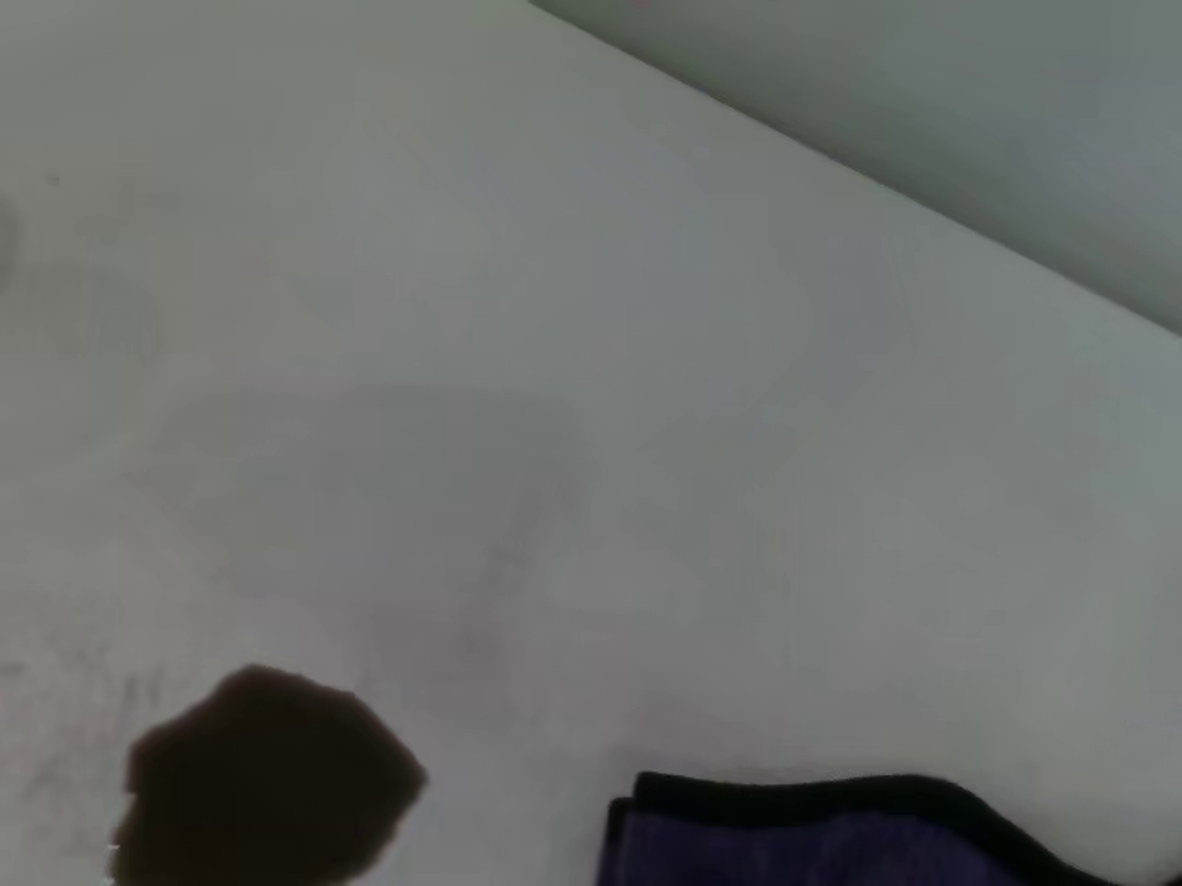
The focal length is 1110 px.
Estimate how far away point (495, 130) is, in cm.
44.2
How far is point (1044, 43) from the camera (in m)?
0.40
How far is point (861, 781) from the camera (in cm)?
33.3
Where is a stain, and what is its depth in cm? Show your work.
Location: (266, 779)
Opposite edges: (126, 775), (425, 775)
Size in pixels = 425 - 126 = 299 px
True size ≈ 7.9 cm
Depth = focal length · true size / size in pixels = 1110 · 7.9 / 299 = 29.3 cm
